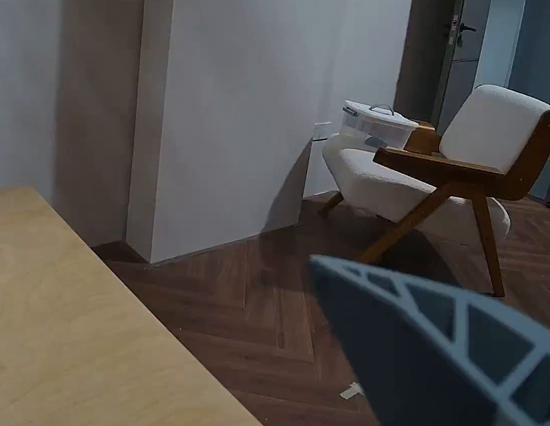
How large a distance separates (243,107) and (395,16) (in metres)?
1.40

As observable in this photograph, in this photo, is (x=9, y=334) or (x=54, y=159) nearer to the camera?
(x=9, y=334)

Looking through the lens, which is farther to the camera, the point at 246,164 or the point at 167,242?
the point at 246,164

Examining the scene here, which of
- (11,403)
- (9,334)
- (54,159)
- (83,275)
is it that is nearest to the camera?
(11,403)

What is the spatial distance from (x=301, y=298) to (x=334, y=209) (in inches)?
36.63

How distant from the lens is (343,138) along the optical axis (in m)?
2.28

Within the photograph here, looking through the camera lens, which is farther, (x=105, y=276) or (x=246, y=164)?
(x=246, y=164)

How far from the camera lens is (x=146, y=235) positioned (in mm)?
1873

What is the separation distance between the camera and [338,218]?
2.65 m

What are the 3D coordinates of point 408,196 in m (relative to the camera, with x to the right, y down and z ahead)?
(0.501, -0.057, 1.959)

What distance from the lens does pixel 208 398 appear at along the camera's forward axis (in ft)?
1.09

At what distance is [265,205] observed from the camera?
226.6 cm

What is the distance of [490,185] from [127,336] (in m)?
1.81

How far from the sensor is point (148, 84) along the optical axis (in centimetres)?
168.4

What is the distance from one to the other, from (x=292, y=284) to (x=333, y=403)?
59.4 cm

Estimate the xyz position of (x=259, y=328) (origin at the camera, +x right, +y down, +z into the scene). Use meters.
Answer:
(-0.043, 0.383, 1.697)

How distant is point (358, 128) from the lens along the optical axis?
222.4 cm

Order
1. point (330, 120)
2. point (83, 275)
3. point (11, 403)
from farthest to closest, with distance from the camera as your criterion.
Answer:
point (330, 120) → point (83, 275) → point (11, 403)

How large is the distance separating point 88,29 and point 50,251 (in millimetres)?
1319

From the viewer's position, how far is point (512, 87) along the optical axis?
5.01m

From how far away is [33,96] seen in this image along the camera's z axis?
57.53 inches

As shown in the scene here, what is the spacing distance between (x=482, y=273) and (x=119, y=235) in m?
1.56

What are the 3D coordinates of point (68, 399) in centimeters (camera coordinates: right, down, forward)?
(-12.3, 12.0, 29.7)
